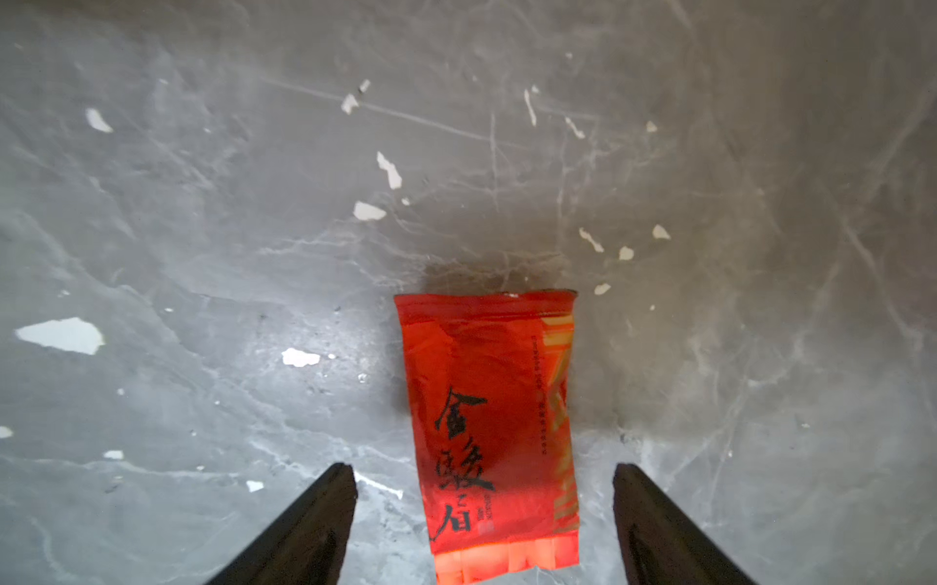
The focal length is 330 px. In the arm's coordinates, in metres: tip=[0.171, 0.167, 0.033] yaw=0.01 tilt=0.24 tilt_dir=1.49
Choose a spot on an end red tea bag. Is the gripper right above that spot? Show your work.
End red tea bag: at (486, 348)
Going straight down, the gripper lands at: (479, 454)
Error right in the picture ≈ 0.001 m
Error up in the picture ≈ 0.033 m
Picture right, in the arm's axes = (cos(yaw), sin(yaw)) = (cos(0.01), sin(0.01)) = (1.000, 0.010)
Picture up, in the arm's axes = (-sin(yaw), cos(yaw)) = (-0.010, 1.000)
Move = error right × picture right + error up × picture up = 0.001 × (1.000, 0.010) + 0.033 × (-0.010, 1.000) = (0.001, 0.033) m
Goal = tip + move = (0.171, 0.167) + (0.001, 0.033) = (0.172, 0.200) m
Length of the move = √(0.001² + 0.033²) = 0.033 m
Lined up (within 0.02 m)? 0.033 ≥ 0.02, so no
